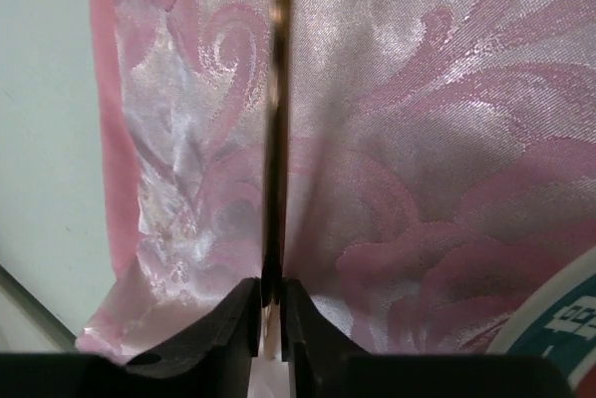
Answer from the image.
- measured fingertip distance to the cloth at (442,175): 7.6 centimeters.
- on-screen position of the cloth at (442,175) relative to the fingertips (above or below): Above.
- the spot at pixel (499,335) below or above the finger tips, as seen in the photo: Below.
